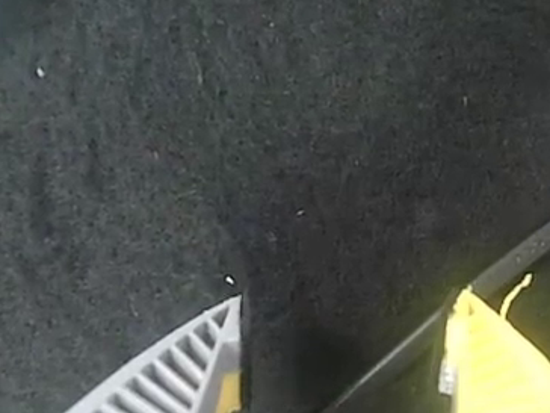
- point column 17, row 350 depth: 14 cm
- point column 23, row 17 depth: 14 cm
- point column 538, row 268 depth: 14 cm
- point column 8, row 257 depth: 14 cm
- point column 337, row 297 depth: 14 cm
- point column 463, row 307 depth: 12 cm
